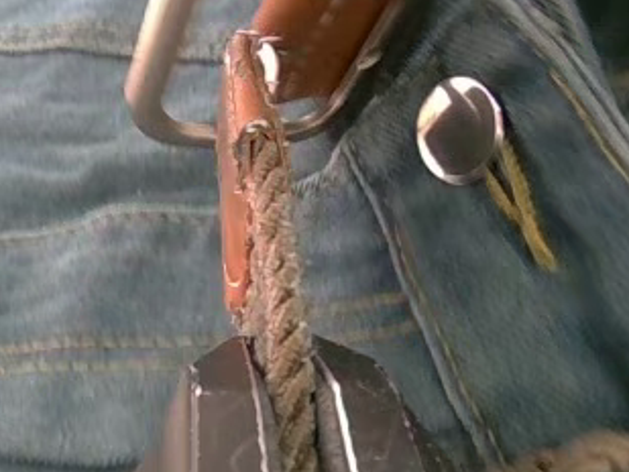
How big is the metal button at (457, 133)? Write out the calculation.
Actual size ≈ 1.6 cm
Edge pixels: (431, 174), (486, 88)
Apparent size = √((486 - 431)² + (174 - 88)²) = 102 px
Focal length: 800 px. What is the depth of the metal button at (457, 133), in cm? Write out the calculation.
Depth = focal length · actual size / apparent size = 800 · 1.6 / 102 = 12.5 cm
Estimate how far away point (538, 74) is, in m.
0.12
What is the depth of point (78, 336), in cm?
16.6
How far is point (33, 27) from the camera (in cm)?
25.5
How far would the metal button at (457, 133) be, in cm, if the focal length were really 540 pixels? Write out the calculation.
Depth = focal length · actual size / apparent size = 540 · 1.6 / 102 = 8.5 cm
